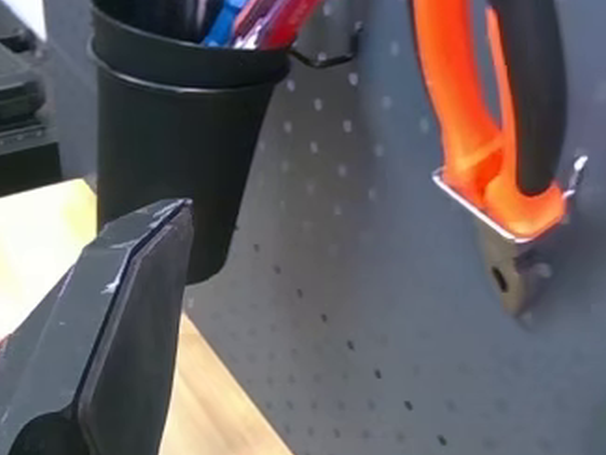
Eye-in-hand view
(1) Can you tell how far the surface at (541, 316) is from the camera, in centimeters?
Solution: 27.9 centimeters
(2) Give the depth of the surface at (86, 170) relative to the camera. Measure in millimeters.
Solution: 733 millimeters
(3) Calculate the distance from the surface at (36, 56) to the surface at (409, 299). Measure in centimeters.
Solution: 108.2 centimeters
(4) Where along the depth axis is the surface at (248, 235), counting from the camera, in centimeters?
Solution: 47.2 centimeters
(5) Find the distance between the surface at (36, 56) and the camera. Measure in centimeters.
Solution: 125.4 centimeters
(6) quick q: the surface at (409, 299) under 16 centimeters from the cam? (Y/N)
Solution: N
